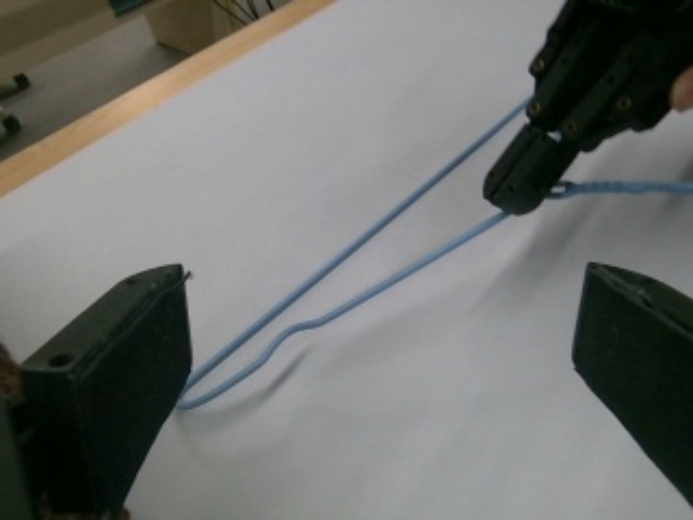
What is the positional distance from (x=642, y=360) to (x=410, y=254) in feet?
0.71

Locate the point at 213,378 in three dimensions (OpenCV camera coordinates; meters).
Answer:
(-0.072, 0.064, 0.253)

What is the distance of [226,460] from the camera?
22.4 centimetres

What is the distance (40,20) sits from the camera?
1.17 metres

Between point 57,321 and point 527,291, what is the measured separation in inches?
11.23

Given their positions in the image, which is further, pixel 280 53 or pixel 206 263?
pixel 280 53

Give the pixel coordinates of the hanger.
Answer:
(308, 315)

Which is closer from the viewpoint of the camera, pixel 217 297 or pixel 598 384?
pixel 598 384

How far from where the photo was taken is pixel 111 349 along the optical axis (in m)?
0.07

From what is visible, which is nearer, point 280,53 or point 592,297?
point 592,297

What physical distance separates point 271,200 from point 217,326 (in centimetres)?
10.8

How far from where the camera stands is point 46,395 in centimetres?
6.0

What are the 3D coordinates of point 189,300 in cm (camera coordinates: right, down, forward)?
(-9.8, 2.5, 29.0)

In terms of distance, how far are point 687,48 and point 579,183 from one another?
0.15 m

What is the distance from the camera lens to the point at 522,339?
25.1cm

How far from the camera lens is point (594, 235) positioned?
291mm

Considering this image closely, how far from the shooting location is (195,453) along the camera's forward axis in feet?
0.75

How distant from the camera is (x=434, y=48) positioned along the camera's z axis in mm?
460
